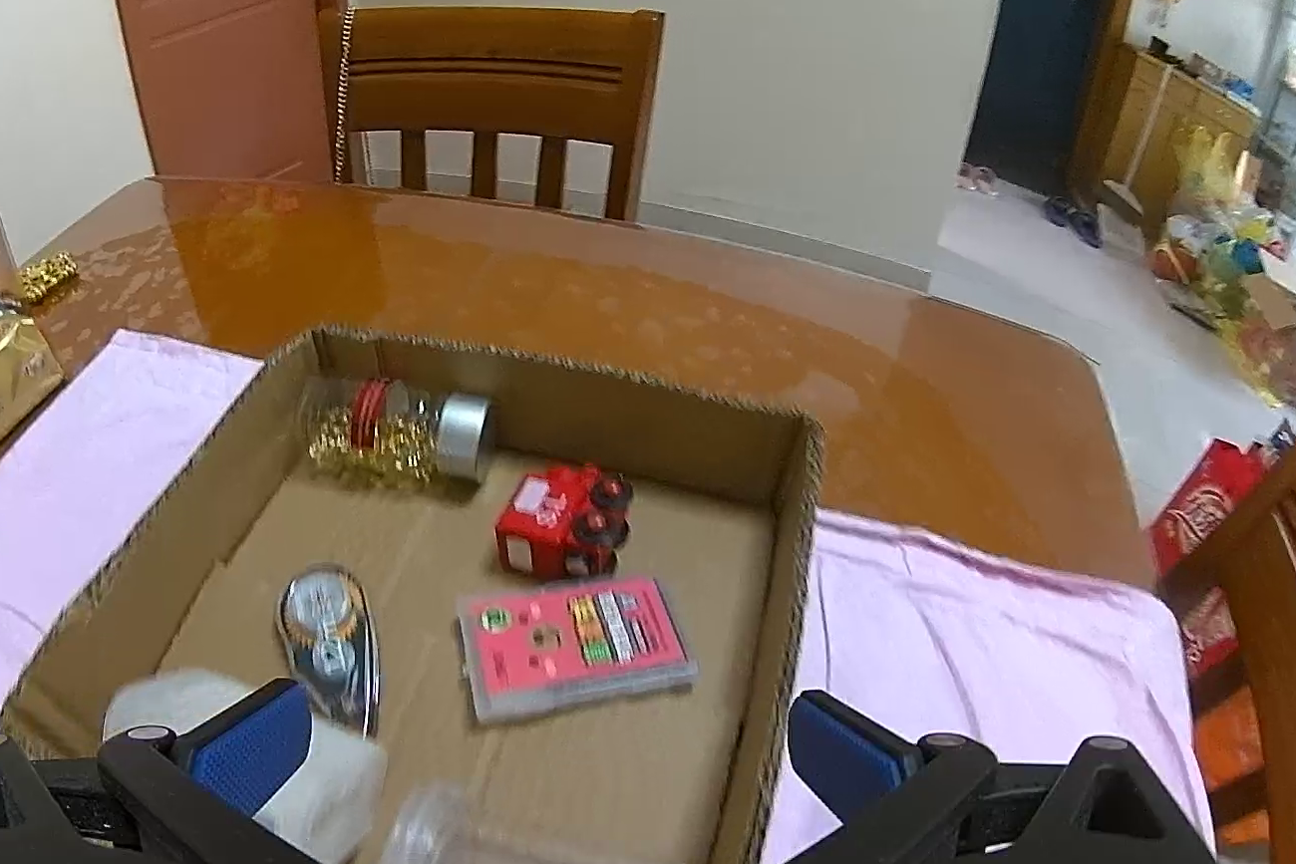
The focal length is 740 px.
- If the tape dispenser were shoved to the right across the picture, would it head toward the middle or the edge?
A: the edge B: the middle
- B
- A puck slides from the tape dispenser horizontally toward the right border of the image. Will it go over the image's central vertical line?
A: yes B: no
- A
